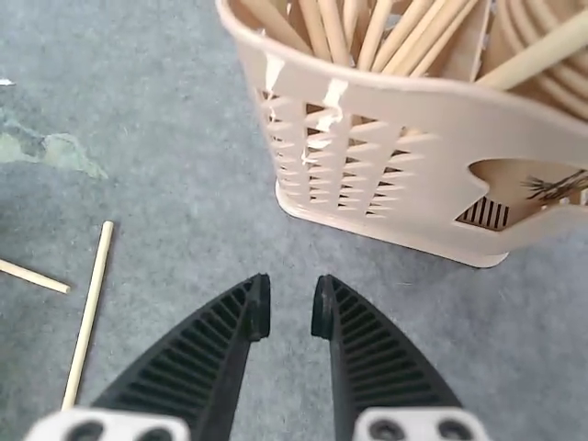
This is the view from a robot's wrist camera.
Q1. Estimate depth: the spot at pixel [73, 220]. Reply in plain English.
A1. The distance between the lens and the spot at pixel [73, 220] is 26 cm.

Q2. the spot at pixel [84, 371] vs the spot at pixel [331, 170], which is further away
Reply in plain English.
A2. Of the spot at pixel [84, 371] and the spot at pixel [331, 170], the one with the larger depth is the spot at pixel [84, 371].

Q3. Is the basket seen at [386, 175] at less than 30 cm from the camera? Yes or no?
A3. yes

Q4. Order the spot at pixel [327, 198] and the spot at pixel [303, 159] by distance to the camera: which is closest? Reply in plain English.
A4. Of the spot at pixel [327, 198] and the spot at pixel [303, 159], the camera is closer to the spot at pixel [303, 159].

Q5. From the camera, how far is the spot at pixel [450, 294]? Reply in plain English.
A5. From where the picture was taken, the spot at pixel [450, 294] is about 24 cm away.

Q6. Find the distance between the spot at pixel [303, 159] and the spot at pixel [401, 276]. Reply in plain English.
A6. From the spot at pixel [303, 159] to the spot at pixel [401, 276] it is 11 cm.

Q7. What's the z-distance of the spot at pixel [401, 276] from the camera? Reply in plain English.
A7. The distance from the camera to the spot at pixel [401, 276] is 24 cm.

